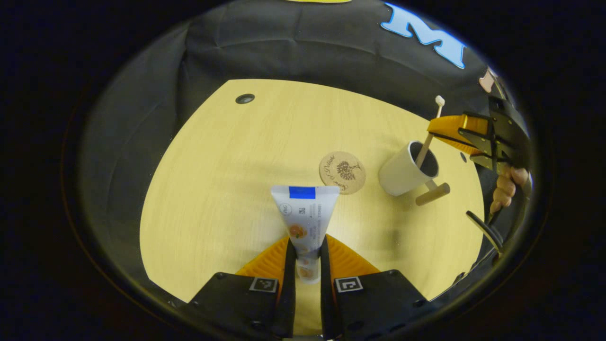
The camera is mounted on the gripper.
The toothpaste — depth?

8.7 centimeters.

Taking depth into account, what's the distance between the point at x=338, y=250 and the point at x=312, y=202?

5.9 centimeters.

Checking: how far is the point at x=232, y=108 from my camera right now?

29.2 centimeters.

